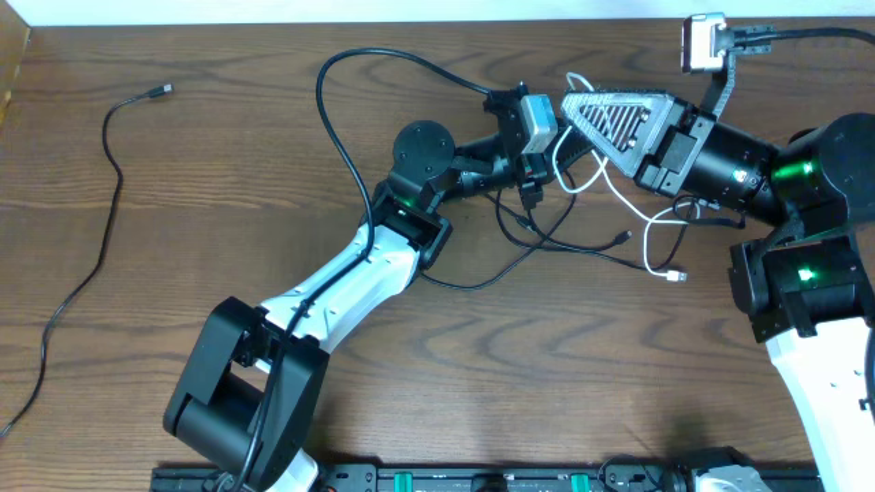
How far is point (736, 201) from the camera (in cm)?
47.5
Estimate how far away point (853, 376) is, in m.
0.424
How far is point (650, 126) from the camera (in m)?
0.479
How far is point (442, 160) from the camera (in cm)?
55.8
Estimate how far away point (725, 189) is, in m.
0.471
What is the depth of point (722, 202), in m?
0.484
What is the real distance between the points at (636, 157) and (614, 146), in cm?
1.9
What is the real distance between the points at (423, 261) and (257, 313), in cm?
20.9
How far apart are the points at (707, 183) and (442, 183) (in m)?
0.230
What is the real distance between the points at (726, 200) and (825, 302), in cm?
9.9
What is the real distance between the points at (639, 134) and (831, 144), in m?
0.131
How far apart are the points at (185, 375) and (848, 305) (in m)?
0.481
